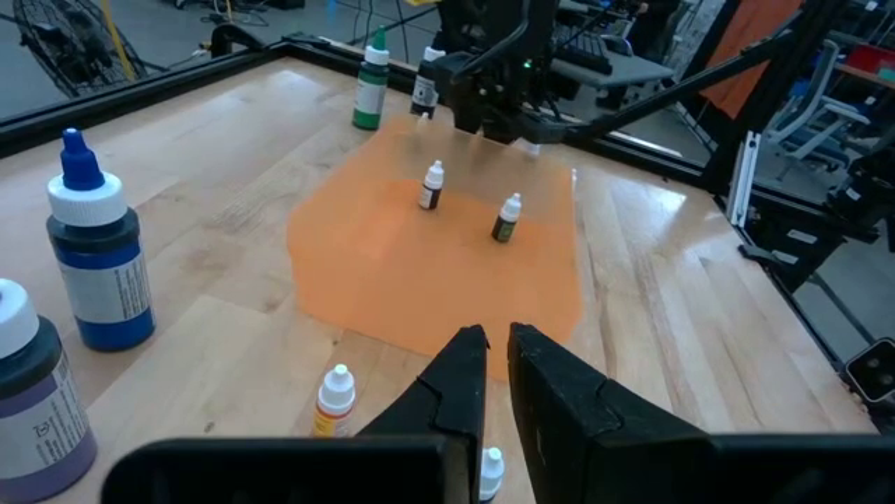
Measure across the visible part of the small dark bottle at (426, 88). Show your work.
Physical span ≈ 8.9 cm
Opposite edges: (421, 114), (435, 49)
Apparent span = √((435 - 421)² + (114 - 49)²) = 66 px
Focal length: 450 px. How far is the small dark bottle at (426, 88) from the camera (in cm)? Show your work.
Distance from the camera = focal length · physical span / apparent span = 450 · 8.9 / 66 = 60.7 cm
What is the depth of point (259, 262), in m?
0.332
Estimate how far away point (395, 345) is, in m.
0.303
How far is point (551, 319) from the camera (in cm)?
36.8
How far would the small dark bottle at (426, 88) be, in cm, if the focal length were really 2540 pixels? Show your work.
Distance from the camera = focal length · physical span / apparent span = 2540 · 8.9 / 66 = 342.5 cm
